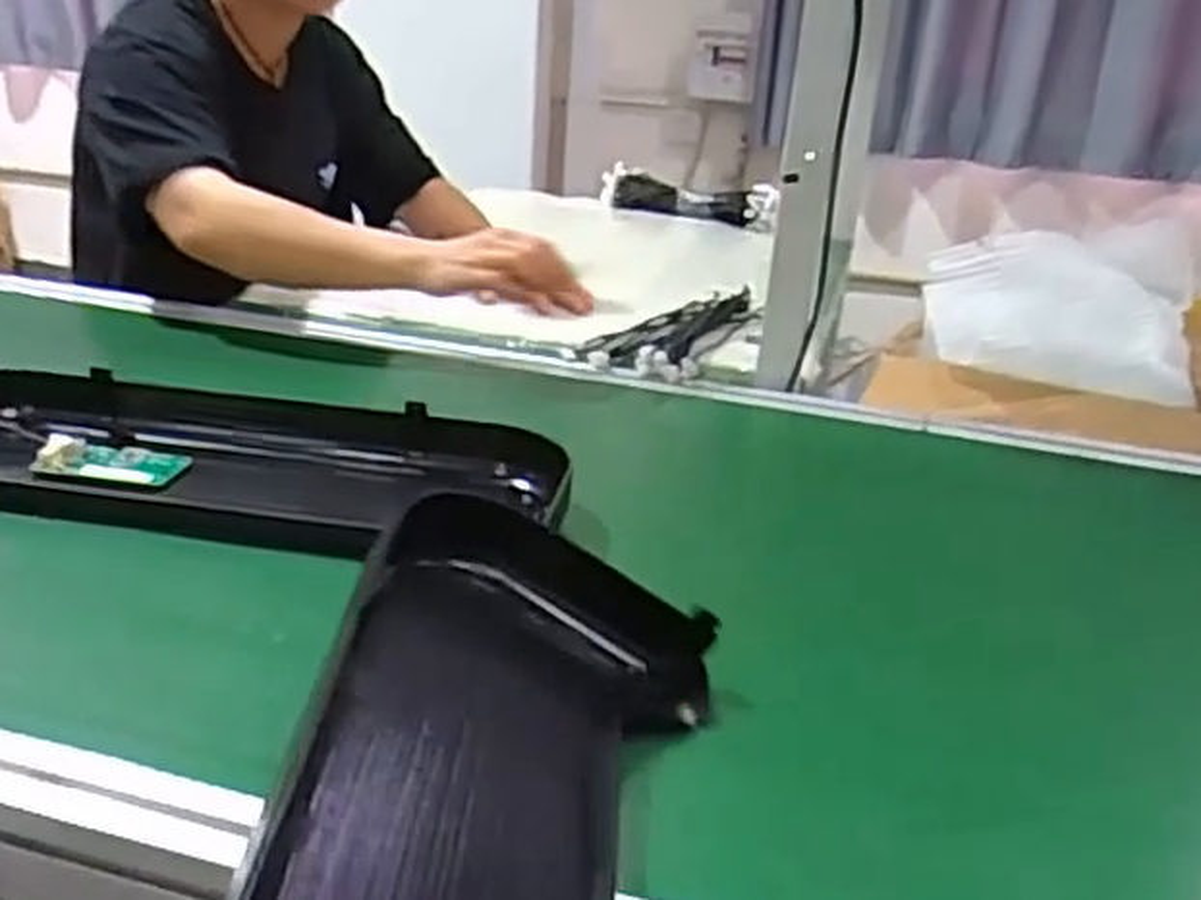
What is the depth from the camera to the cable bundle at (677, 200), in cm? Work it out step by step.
Edges: (602, 186), (777, 211)
Actual span parallel to the image plane ≈ 26.4 cm
Span in pixels = √((777 - 602)² + (211 - 186)²) = 177 px
Focal length ≈ 1150 px
Depth = focal length · actual span / span in pixels = 1150 · 26.4 / 177 = 171.5 cm
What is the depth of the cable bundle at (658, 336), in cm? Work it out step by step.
Edges: (575, 360), (752, 294)
Actual span parallel to the image plane ≈ 19.0 cm
Span in pixels = √((752 - 575)² + (360 - 294)²) = 189 px
Depth = focal length · actual span / span in pixels = 1150 · 19.0 / 189 = 115.6 cm
